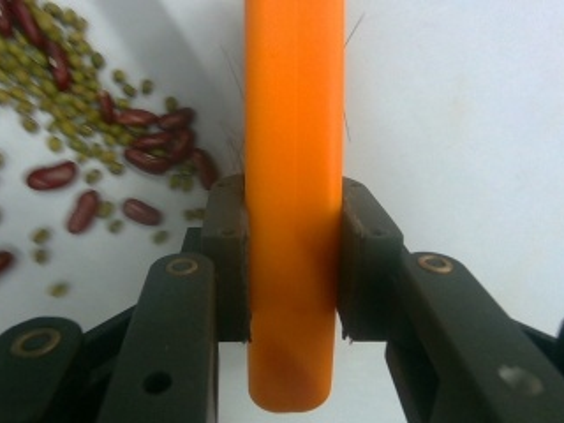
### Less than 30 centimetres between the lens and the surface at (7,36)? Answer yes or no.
Yes.

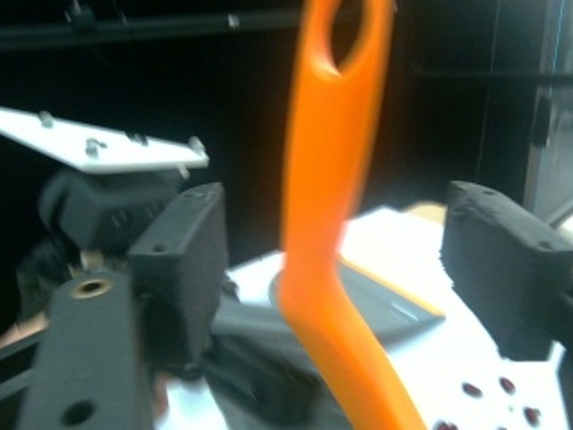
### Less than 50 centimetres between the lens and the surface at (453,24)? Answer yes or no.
No.

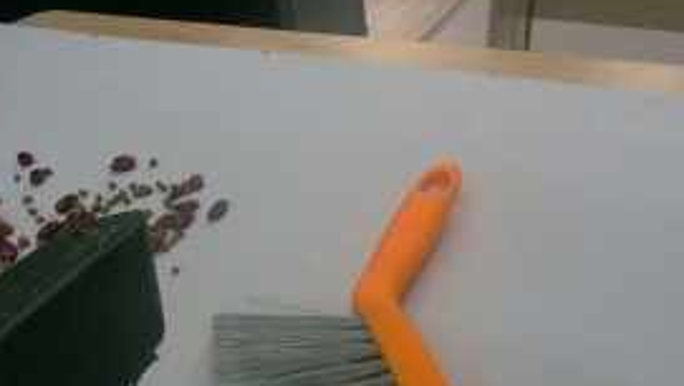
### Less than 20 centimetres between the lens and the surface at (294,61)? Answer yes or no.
No.

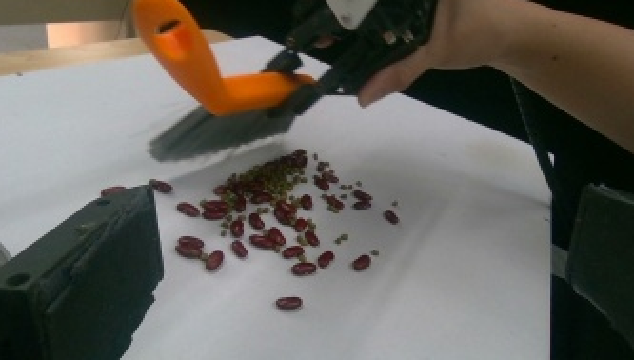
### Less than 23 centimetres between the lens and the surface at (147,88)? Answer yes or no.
No.

